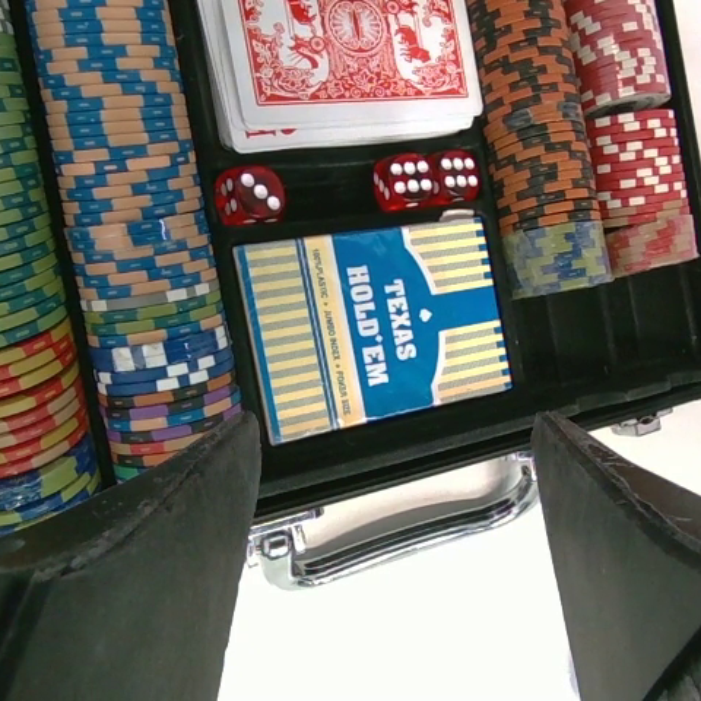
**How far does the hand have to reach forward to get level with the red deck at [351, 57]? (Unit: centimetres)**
Close to 13.1 cm.

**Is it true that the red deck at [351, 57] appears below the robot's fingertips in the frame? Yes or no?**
No.

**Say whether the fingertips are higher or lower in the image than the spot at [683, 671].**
The fingertips are higher in the image.

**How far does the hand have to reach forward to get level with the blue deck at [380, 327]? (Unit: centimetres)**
Close to 6.2 cm.

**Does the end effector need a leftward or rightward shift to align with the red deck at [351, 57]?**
Going by the photo, left.

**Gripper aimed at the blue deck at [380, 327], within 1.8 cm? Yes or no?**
no

